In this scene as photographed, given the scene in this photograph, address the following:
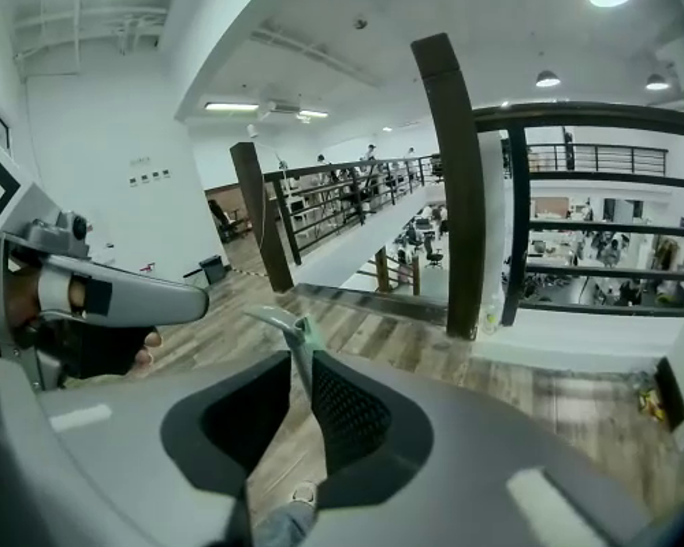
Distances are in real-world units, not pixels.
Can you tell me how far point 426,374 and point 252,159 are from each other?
1759 mm

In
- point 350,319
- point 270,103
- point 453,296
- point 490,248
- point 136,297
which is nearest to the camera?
point 136,297

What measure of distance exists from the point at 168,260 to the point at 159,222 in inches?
18.33

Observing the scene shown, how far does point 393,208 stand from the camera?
3617mm

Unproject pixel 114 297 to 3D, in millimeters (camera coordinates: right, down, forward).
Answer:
(-120, 17, 71)

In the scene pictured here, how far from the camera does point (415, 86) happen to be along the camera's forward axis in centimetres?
421.5

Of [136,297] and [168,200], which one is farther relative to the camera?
[168,200]

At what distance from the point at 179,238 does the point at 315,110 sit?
5324 millimetres

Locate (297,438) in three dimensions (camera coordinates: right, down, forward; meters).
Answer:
(-0.145, 0.645, 0.687)

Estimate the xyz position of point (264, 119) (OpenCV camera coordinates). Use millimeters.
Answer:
(-1967, -4180, 4423)

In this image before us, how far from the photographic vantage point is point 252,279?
7.306 ft

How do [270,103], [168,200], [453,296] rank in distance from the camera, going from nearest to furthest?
[453,296], [168,200], [270,103]

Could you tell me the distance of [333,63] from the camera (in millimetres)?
3144

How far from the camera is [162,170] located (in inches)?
64.61

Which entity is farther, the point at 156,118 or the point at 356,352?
the point at 156,118

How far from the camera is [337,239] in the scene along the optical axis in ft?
8.291

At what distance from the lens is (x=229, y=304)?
177.3 centimetres

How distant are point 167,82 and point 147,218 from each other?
185.2 cm

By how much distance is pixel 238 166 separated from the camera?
52.80 inches

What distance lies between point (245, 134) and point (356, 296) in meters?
5.417

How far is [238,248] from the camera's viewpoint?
12.403 ft

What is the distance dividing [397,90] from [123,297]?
6880 mm

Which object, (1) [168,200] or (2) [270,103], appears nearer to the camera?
(1) [168,200]
